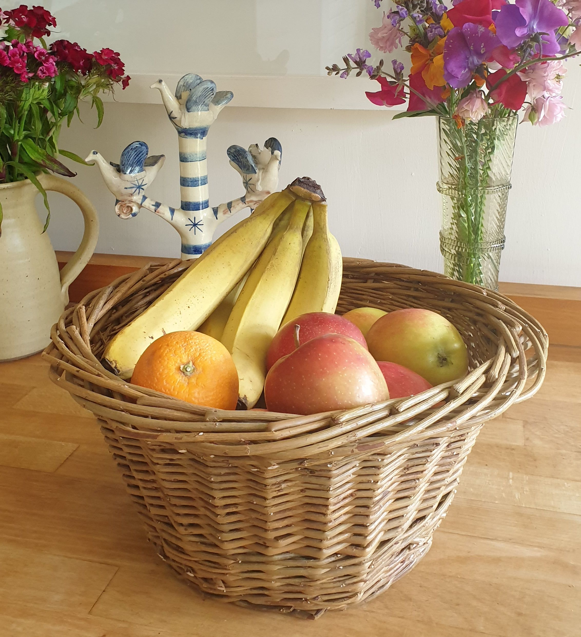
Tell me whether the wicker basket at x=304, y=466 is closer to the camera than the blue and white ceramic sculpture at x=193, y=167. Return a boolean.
True
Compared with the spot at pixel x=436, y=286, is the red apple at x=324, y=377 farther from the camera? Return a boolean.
False
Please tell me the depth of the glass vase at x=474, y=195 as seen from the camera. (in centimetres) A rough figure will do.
Approximately 81cm.
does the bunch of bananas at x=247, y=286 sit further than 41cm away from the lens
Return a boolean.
True
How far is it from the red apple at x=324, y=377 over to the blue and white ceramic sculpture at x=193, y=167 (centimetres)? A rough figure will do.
Approximately 37cm.
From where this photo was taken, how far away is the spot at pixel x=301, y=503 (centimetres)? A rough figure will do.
Approximately 59cm.
